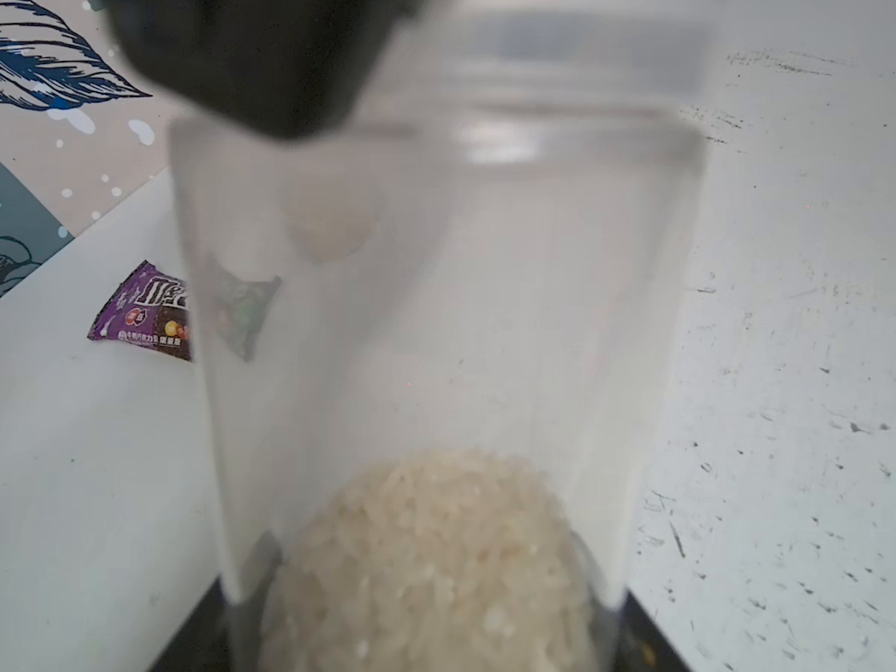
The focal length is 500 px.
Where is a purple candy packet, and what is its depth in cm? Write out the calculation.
Position in the image: (142, 318)
Edge pixels: (140, 345), (156, 268)
Size in pixels = √((156 - 140)² + (345 - 268)²) = 79 px
Physical size ≈ 5.5 cm
Distance = focal length · physical size / size in pixels = 500 · 5.5 / 79 = 34.8 cm
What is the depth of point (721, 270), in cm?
26.7
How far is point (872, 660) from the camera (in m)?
0.16
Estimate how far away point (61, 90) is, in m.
0.46
